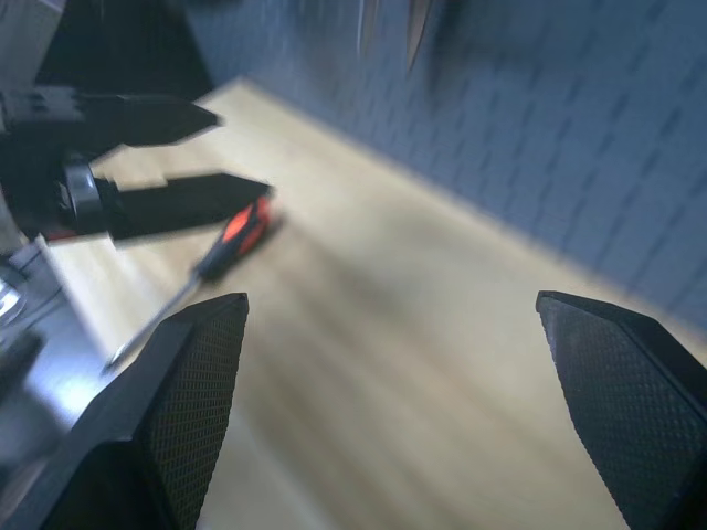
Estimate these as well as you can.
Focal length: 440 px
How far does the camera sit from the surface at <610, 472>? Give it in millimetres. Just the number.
77
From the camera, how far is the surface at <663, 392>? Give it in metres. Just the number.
0.064
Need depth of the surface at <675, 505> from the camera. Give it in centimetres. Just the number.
6.3
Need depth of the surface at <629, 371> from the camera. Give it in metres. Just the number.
0.072
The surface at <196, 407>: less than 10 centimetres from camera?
yes
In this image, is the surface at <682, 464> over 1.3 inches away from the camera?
yes
